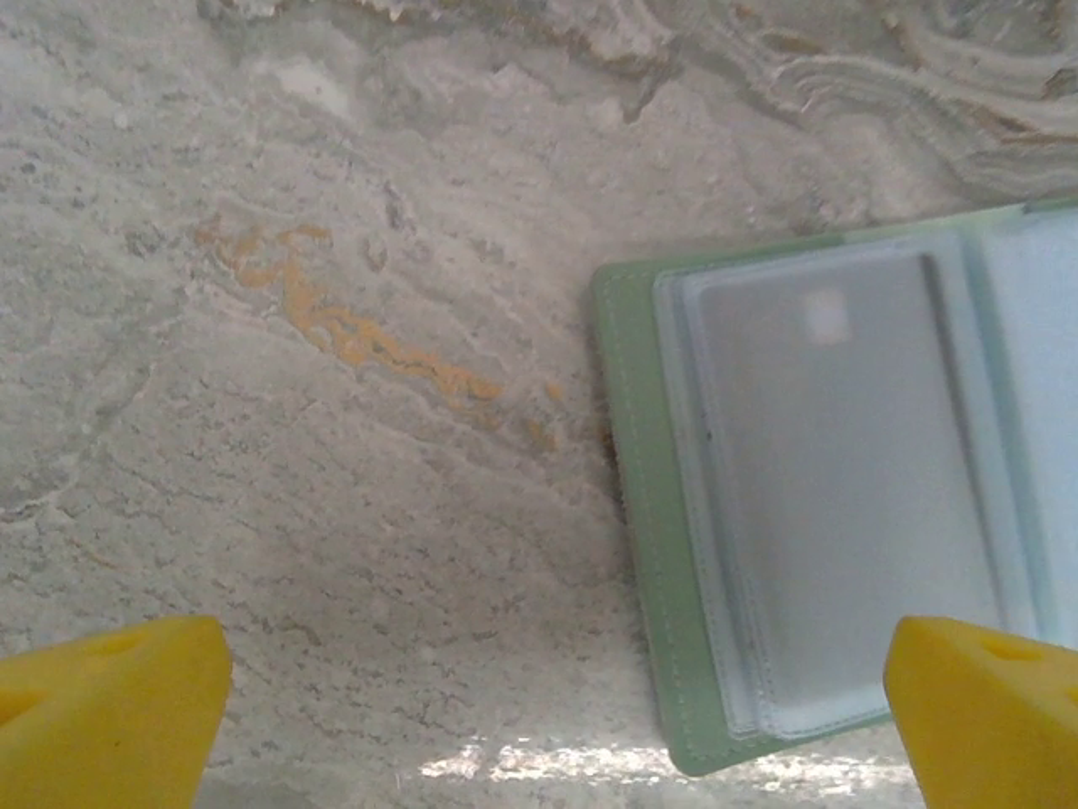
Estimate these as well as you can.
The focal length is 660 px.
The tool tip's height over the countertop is 5 centimeters.
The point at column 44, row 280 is 0 centimeters above the countertop.
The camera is 14 centimeters above the countertop.
